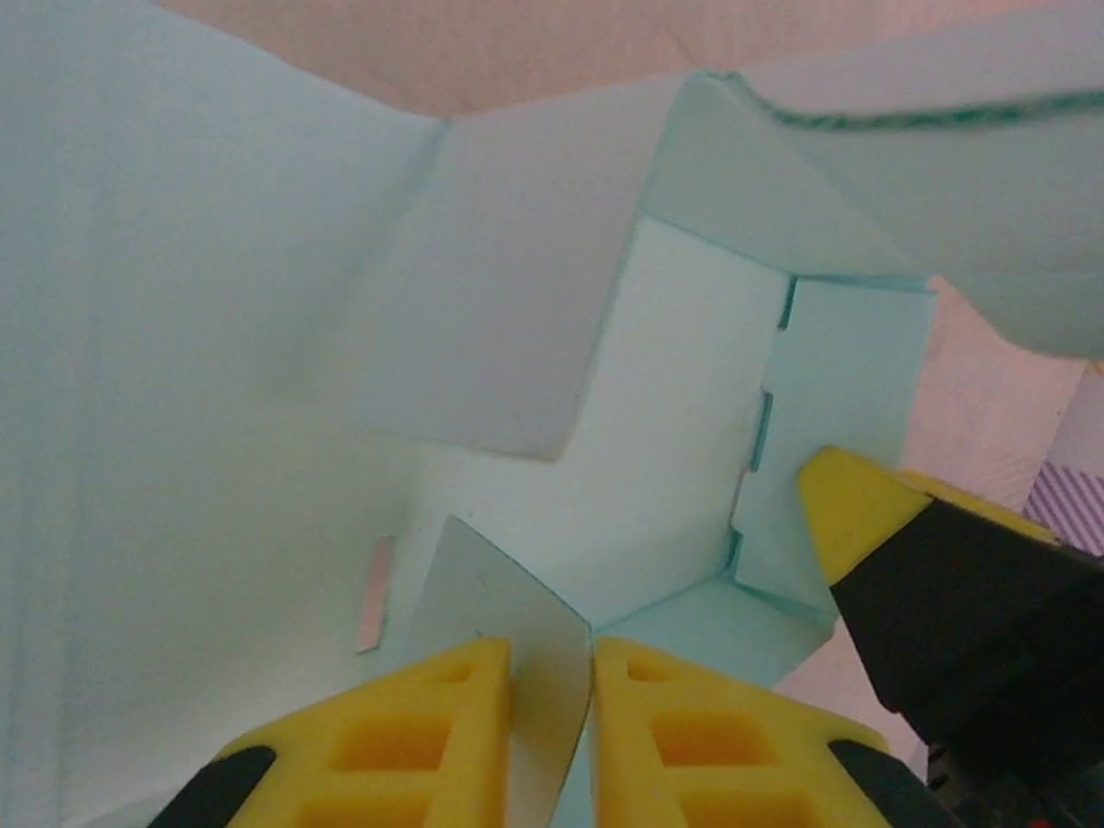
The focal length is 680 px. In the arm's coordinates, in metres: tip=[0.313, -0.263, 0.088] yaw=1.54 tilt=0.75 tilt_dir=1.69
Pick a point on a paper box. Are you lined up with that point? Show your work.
Paper box: pixel (209, 433)
Where the gripper would land if lowered straight down: (547, 672)
Offset right in the picture ≈ -0.020 m
Offset up in the picture ≈ 0.021 m
Picture right, in the arm's axes = (cos(yaw), sin(yaw)) = (cos(1.54), sin(1.54)) = (0.031, 1.000)
Picture up, in the arm's axes = (-sin(yaw), cos(yaw)) = (-1.000, 0.031)
Move = offset right * picture right + offset up * picture up = -0.020 * (0.031, 1.000) + 0.021 * (-1.000, 0.031) = (-0.022, -0.019) m
New position = tip + move = (0.313, -0.263) + (-0.022, -0.019) = (0.291, -0.282) m
Length of the move = sqrt((-0.022)^2 + (-0.019)^2) = 0.029 m
Lined up (within 0.02 m)? 0.029 >= 0.02, so no
